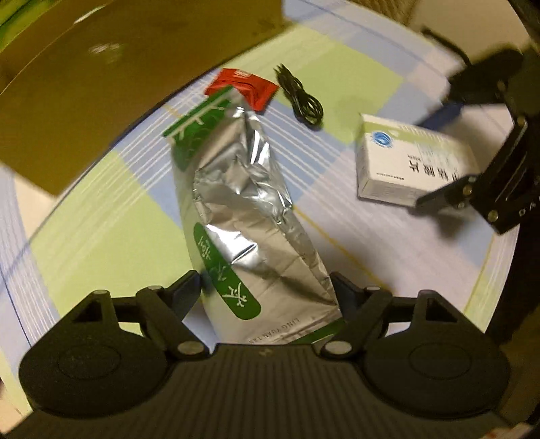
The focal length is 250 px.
Which one is more in the foreground, the spot at pixel (410, 287) or the spot at pixel (227, 237)?
Answer: The spot at pixel (227, 237).
Compare the depth of the spot at pixel (217, 221) and the spot at pixel (140, 271). Which is farther?
Answer: The spot at pixel (140, 271).
What's the as-the-crow-flies distance from the spot at pixel (86, 231) to the spot at pixel (286, 112)? (in inches)
Answer: Around 8.4 in.
distance camera the spot at pixel (55, 245)
(in inches)
Answer: Around 7.1 in.
Tell me the distance from the camera to the spot at pixel (86, 231). (in inches)
Answer: Around 7.3 in.
